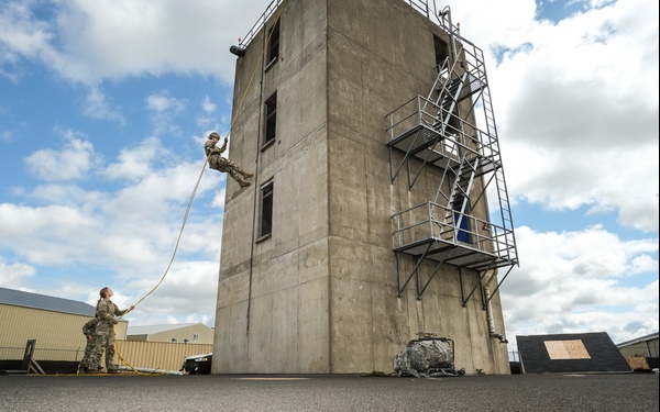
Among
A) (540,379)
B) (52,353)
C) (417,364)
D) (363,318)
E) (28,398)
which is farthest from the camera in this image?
(52,353)

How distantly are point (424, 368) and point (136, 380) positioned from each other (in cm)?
554

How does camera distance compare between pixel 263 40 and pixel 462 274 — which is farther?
pixel 263 40

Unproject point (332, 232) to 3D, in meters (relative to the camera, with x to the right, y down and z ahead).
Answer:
(0.07, 0.68, 11.59)

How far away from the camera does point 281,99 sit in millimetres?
15609

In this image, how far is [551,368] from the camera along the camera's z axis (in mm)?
12922

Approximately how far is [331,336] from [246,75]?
41.2 ft

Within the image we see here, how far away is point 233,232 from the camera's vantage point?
16.4m

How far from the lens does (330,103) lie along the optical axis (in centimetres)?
1305

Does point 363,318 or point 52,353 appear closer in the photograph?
point 363,318

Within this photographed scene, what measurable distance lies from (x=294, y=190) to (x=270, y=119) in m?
4.41

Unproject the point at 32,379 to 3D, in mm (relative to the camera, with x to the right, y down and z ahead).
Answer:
(-5039, 2943, 7570)

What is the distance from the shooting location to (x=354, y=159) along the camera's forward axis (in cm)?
1295

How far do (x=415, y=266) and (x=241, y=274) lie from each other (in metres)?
5.97

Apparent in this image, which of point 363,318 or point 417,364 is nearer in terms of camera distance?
point 417,364

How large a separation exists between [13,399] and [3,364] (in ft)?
93.9

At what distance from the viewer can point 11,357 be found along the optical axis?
94.0 ft

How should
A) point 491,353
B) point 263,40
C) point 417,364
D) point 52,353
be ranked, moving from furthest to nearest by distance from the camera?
point 52,353 → point 263,40 → point 491,353 → point 417,364

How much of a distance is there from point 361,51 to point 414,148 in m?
3.69

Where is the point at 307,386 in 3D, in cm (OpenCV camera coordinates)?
(-31, 246, 610)

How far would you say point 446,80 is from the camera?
16.8 metres

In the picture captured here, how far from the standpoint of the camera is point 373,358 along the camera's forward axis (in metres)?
11.0

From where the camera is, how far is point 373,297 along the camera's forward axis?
1167cm
